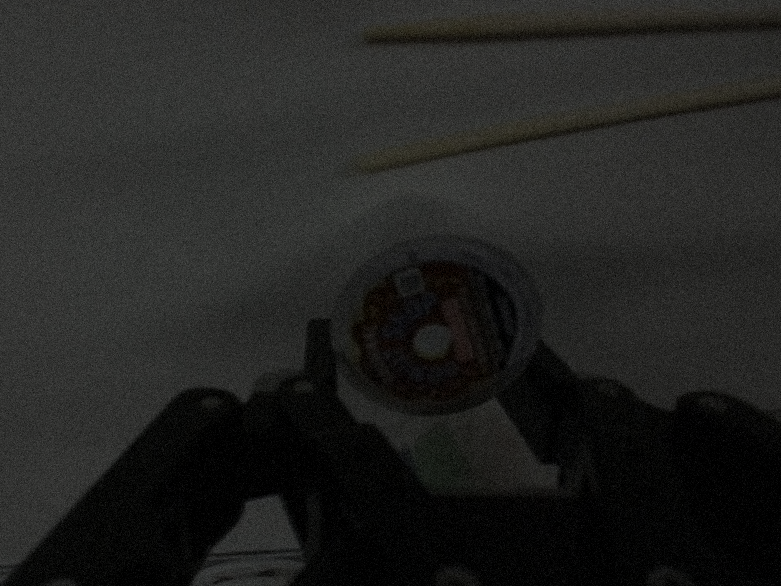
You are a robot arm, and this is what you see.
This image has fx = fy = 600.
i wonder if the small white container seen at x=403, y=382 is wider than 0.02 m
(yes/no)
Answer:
Yes
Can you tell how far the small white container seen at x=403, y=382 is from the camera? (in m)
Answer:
0.145
